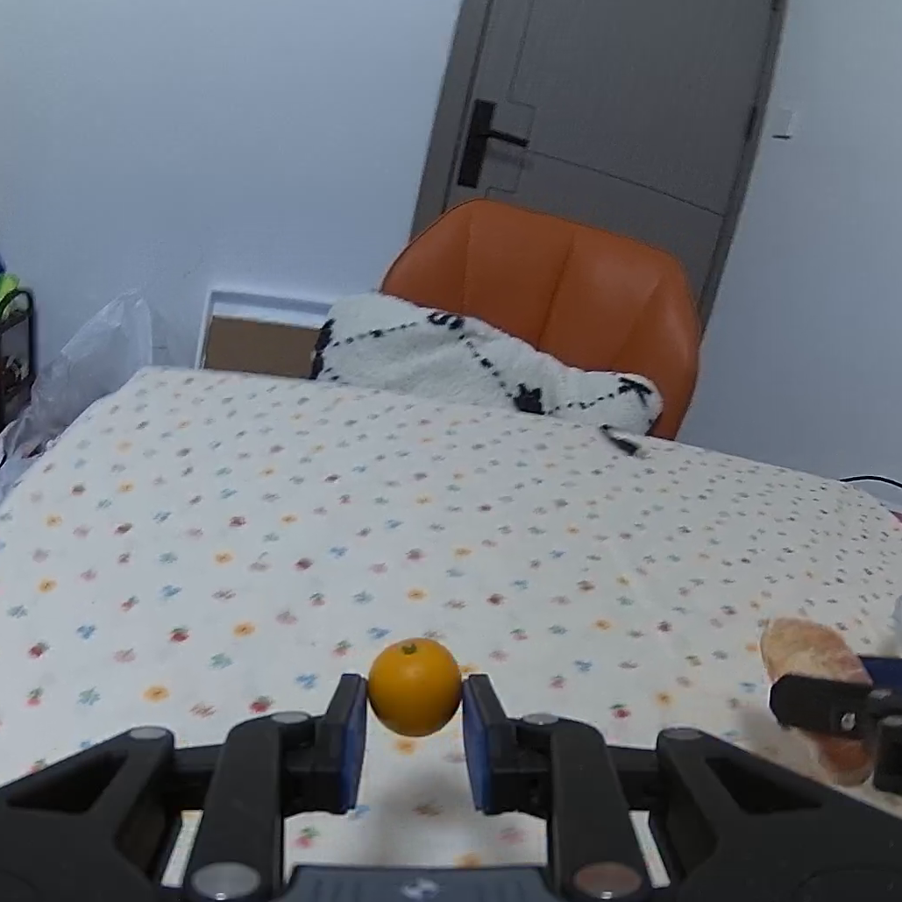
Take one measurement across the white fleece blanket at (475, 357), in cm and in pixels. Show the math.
Actual size: about 46.5 cm
Endpoints: (322, 332), (655, 388)
Size in pixels = sqrt((655 - 322)^2 + (388 - 332)^2) = 338 px
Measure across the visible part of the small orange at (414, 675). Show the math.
Actual size: about 2.4 cm
Endpoints: (414, 638), (414, 736)
Size in pixels = 736 - 638 = 98 px
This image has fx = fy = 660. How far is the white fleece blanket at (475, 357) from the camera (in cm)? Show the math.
Depth = focal length * actual size / size in pixels = 660 * 46.5 / 338 = 90.8 cm
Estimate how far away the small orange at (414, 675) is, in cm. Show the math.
Depth = focal length * actual size / size in pixels = 660 * 2.4 / 98 = 16.2 cm
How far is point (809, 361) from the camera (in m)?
1.281
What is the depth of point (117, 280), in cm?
151.5
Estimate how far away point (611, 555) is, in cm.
36.1
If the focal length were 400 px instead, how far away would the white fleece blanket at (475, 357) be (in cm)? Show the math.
Depth = focal length * actual size / size in pixels = 400 * 46.5 / 338 = 55.0 cm
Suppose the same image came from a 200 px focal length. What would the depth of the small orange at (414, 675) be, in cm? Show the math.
Depth = focal length * actual size / size in pixels = 200 * 2.4 / 98 = 4.9 cm
